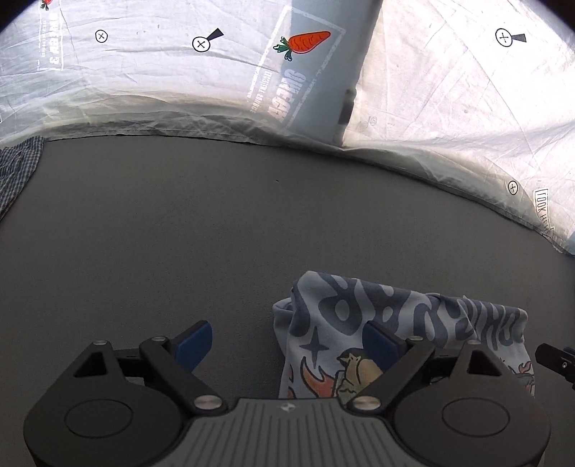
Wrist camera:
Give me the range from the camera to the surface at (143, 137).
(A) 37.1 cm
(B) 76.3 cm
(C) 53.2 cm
A

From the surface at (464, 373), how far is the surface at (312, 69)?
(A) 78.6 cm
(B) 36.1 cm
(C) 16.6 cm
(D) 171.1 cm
B

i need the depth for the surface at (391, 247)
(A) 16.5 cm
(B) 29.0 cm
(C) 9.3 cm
B

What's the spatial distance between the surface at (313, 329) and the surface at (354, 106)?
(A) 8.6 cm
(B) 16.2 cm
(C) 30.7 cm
C

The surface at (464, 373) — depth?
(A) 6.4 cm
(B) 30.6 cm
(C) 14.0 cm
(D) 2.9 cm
A

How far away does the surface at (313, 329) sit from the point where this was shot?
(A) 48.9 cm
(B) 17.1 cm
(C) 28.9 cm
B

